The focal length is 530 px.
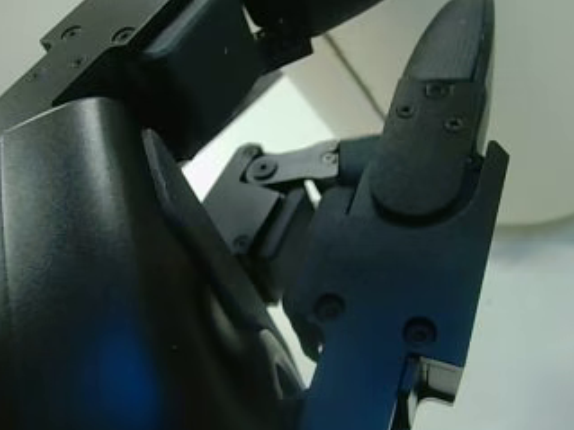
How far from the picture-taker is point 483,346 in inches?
6.86

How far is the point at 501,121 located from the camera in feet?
0.558

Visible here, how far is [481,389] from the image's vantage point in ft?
0.536

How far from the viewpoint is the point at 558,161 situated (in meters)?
0.174

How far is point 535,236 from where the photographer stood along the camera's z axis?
192mm

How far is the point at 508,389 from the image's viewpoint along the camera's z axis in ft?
0.516

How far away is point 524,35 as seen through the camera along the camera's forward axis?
6.24 inches

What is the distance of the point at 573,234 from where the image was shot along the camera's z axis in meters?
0.179
